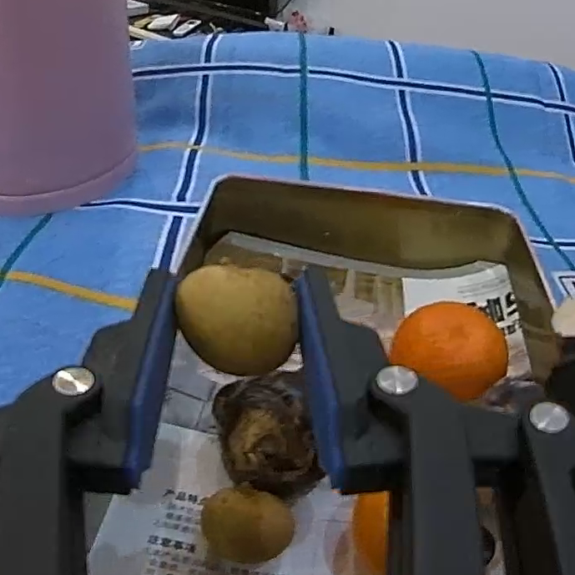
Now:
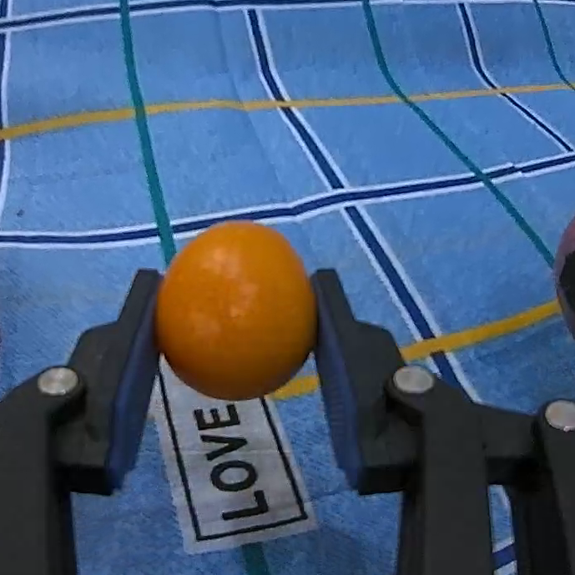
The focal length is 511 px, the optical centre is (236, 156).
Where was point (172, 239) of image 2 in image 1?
[559, 248]
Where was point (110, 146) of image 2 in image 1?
[497, 189]
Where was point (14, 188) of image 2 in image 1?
hidden
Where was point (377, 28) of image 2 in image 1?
out of view
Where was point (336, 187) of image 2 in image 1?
out of view
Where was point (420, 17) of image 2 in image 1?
out of view
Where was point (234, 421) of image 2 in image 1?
out of view
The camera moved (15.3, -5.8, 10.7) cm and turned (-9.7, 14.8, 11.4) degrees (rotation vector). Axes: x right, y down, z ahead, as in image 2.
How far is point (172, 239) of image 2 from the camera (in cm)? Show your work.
Match in image 1: (559, 248)
Lens distortion: too large to triangulate
Estimated depth: about 20.4 cm
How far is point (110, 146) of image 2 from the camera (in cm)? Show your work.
Match in image 1: (497, 189)
Lens distortion: too large to triangulate
Estimated depth: about 24.9 cm
